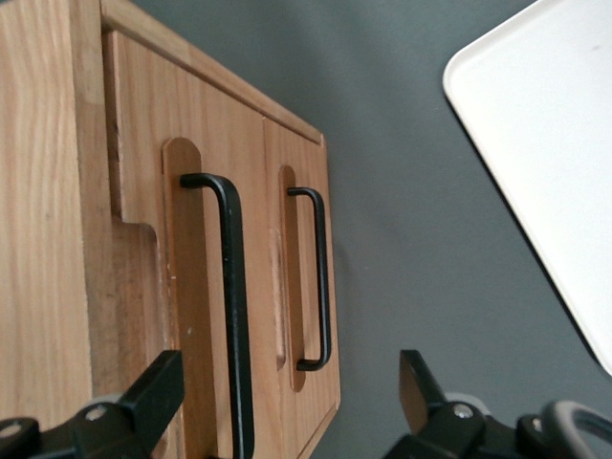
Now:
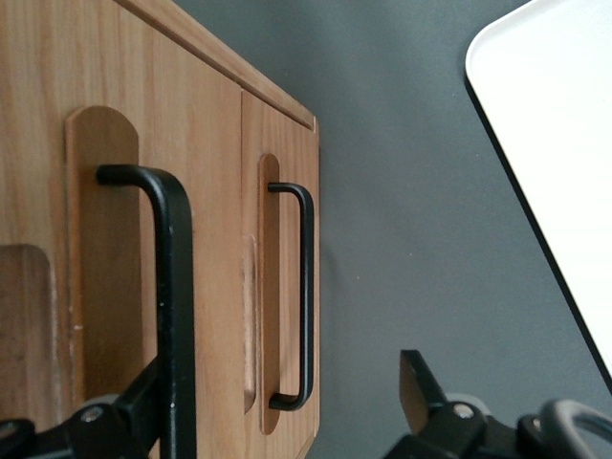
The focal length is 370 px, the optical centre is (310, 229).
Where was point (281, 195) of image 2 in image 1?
[298, 198]
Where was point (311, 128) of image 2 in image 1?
[319, 144]
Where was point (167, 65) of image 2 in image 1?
[214, 106]
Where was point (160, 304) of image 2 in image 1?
[225, 260]
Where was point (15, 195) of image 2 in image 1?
[140, 193]
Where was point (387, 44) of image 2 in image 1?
[379, 70]
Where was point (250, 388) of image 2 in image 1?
[280, 353]
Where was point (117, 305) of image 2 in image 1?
[193, 267]
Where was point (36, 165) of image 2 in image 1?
[149, 176]
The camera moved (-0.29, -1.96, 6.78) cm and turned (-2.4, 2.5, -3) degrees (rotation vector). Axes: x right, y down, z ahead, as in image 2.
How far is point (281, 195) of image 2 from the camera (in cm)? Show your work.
Match in image 1: (298, 198)
Lens distortion: small
Without the rotation = (298, 198) rotated by (2.4, -2.5, 3) degrees = (284, 181)
Shift in y = 181 − 195 = -14 px
Pixels from centre = 181 − 229 = -48 px
Depth = (focal length × move down − pixels from centre × move ahead) ÷ shift = (370 × (-1.96) − (-48) × 6.78) ÷ (-14) = (-725.2 − (-325.44)) ÷ (-14) = -399.76 ÷ (-14) = 28.6 cm
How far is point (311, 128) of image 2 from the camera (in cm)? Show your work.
Match in image 1: (319, 144)
Lens distortion: small
Without the rotation = (319, 144) rotated by (2.4, -2.5, 3) degrees = (308, 128)
Shift in x = 308 − 311 = -3 px, too small to triangulate
Estimated depth ≈ 37.9 cm
